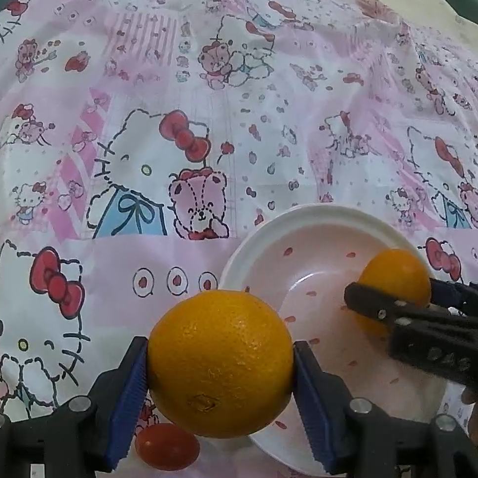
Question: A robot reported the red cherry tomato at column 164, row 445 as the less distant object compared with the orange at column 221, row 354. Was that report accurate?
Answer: No

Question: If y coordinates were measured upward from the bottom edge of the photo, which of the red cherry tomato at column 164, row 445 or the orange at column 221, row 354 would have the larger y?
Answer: The orange

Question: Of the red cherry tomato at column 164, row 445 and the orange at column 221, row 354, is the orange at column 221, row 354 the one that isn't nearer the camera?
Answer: No

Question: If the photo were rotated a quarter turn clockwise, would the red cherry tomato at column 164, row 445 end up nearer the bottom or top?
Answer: Top

